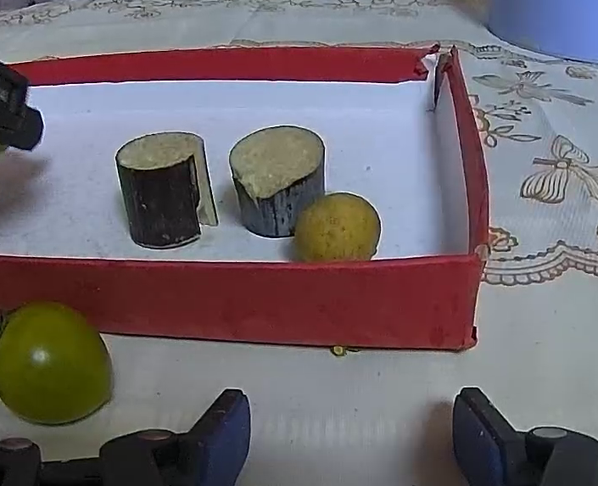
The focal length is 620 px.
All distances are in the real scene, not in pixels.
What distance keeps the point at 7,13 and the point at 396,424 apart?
2.230ft

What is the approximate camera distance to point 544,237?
9.35 inches

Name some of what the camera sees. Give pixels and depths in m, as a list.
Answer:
- tray (155, 295): 0.182 m
- green tomato (47, 361): 0.158 m
- small yellow fruit (337, 226): 0.206 m

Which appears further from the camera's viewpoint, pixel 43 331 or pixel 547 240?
pixel 547 240

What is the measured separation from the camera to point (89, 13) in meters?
0.57

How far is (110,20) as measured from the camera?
0.55 meters

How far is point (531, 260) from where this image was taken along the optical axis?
0.23 meters

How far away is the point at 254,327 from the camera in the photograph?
0.19 m

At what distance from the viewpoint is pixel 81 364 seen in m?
0.16

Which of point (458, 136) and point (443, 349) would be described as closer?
point (443, 349)

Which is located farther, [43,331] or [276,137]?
[276,137]

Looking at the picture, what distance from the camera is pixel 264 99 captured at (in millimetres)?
340

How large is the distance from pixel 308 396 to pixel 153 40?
40.0 centimetres

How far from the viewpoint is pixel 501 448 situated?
0.10 m

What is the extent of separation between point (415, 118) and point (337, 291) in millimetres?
177

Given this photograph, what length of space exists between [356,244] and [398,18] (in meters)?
0.37

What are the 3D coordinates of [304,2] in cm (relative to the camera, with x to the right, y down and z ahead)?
(0.3, -22.7, 57.3)

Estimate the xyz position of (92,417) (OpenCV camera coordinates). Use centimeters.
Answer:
(-6.0, 5.0, 17.1)
